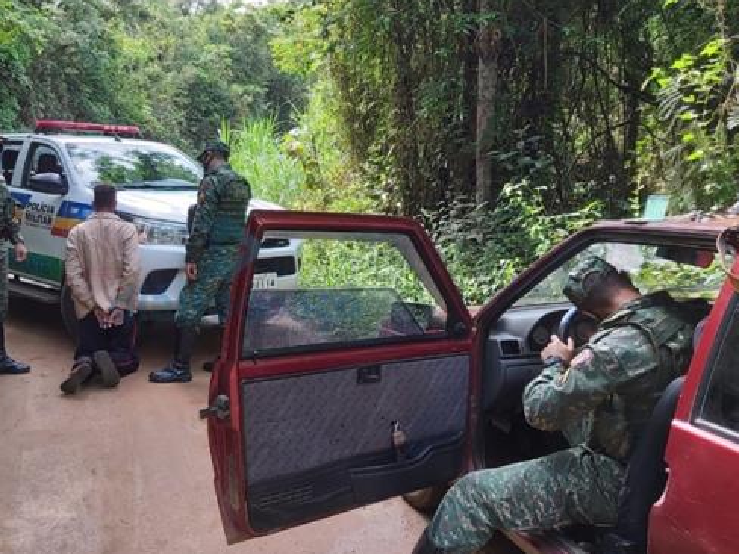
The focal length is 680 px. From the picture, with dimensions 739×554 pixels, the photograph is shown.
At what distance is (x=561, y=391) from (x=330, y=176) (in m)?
7.79

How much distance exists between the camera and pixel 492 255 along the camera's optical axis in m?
6.26

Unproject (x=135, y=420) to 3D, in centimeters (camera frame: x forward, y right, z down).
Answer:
(431, -151, 92)

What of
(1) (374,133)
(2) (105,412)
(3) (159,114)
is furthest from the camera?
(3) (159,114)

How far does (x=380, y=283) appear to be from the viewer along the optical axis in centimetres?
555

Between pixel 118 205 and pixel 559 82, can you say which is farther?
pixel 559 82

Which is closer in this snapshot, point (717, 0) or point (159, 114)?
point (717, 0)

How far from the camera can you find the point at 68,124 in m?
6.47

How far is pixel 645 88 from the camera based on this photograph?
6952mm

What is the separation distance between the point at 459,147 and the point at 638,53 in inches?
77.8

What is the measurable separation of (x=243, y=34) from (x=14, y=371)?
22169mm

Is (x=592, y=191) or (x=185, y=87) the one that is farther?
(x=185, y=87)

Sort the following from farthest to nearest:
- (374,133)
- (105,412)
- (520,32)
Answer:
(374,133) > (520,32) > (105,412)

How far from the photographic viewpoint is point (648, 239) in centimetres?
244

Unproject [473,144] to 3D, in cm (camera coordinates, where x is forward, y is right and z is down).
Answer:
(722, 109, -140)

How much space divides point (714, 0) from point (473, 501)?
4.74 m

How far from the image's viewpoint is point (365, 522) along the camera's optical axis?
132 inches

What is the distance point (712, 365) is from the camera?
1.87 metres

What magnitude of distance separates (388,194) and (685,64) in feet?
12.2

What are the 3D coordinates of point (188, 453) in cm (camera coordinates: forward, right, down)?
(393, -106, 103)

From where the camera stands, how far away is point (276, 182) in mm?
10383

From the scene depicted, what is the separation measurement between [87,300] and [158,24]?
19218 millimetres

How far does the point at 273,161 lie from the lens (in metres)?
10.6
